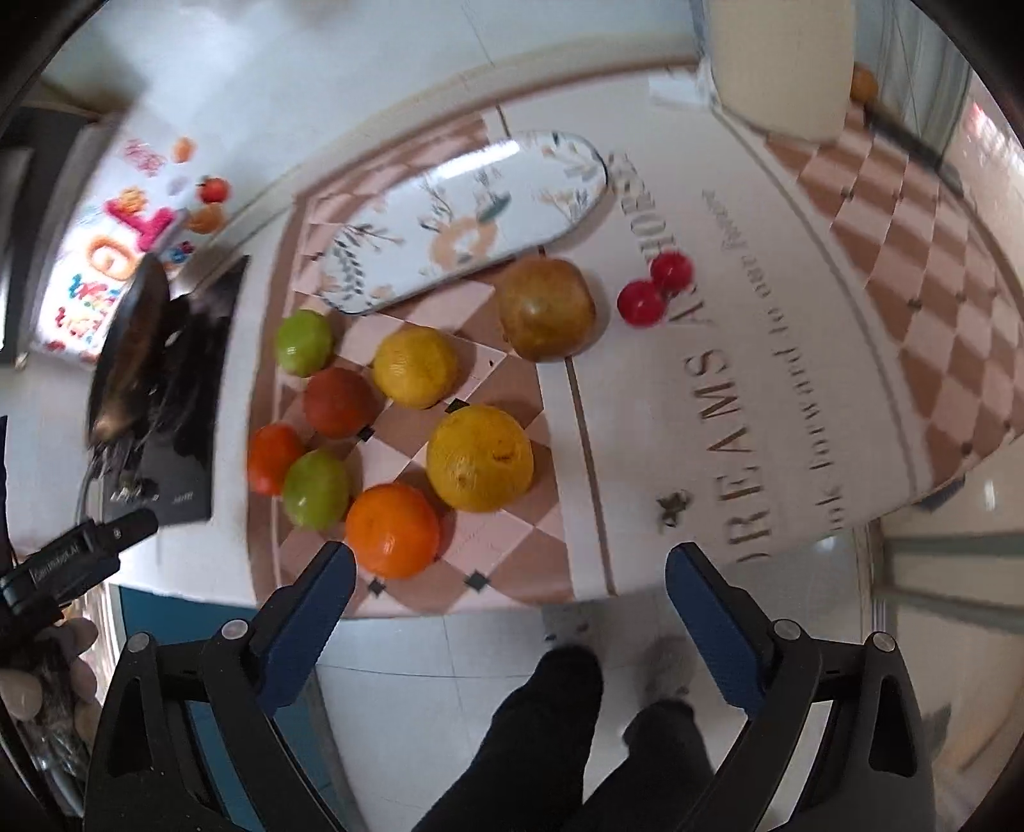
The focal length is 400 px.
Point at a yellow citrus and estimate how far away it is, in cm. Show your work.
Pixel: (478, 452)
Edge pixels: (480, 405), (480, 511)
Apparent span = 511 - 405 = 106 px
True span ~ 5.7 cm
Distance from the camera = focal length * true span / apparent span = 400 * 5.7 / 106 = 21.5 cm
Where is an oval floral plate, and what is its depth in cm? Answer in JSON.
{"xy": [506, 198], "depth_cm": 30.2}
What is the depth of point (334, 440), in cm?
30.9
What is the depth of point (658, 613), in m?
0.857
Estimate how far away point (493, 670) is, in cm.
95.8
